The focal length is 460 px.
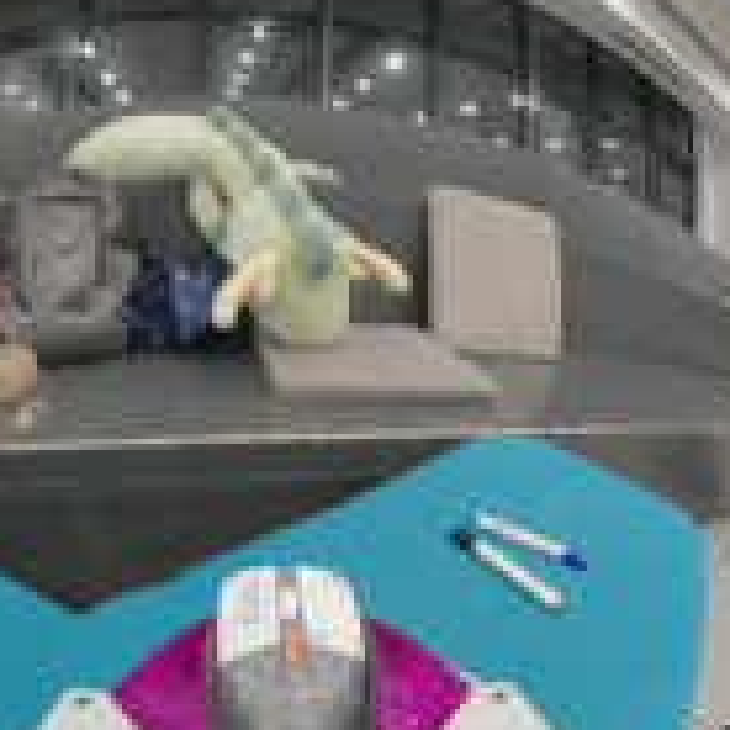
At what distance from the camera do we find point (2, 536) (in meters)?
0.518

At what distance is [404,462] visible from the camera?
0.727 meters

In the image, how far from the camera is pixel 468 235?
4.036 feet

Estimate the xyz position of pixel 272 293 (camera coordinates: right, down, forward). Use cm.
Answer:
(-16.4, -13.3, 82.7)

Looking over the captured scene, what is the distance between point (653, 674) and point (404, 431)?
0.519 meters

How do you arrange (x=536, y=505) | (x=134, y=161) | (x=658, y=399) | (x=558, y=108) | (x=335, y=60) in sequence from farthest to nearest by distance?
(x=558, y=108) → (x=335, y=60) → (x=658, y=399) → (x=134, y=161) → (x=536, y=505)

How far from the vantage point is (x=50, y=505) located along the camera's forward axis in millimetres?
546

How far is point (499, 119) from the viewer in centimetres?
268.2

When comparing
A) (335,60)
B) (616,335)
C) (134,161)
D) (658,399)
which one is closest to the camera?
(134,161)

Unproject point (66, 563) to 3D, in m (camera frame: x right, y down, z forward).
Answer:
(-0.468, 0.301, 0.570)

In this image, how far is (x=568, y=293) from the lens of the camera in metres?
1.456

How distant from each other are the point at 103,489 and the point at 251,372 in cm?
39.7

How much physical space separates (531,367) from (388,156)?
3.208 feet

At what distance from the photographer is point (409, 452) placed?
0.726 meters

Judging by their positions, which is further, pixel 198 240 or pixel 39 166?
pixel 39 166

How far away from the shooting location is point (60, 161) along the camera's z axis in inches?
49.75

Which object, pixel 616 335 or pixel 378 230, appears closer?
pixel 378 230

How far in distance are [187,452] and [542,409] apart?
2.276ft

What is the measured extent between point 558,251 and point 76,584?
150.7 cm

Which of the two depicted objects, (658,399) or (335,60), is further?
(335,60)

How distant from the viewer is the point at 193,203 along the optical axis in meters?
1.004

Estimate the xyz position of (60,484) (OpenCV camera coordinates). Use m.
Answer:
(-0.436, 0.158, 0.548)

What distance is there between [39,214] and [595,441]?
1.262 metres
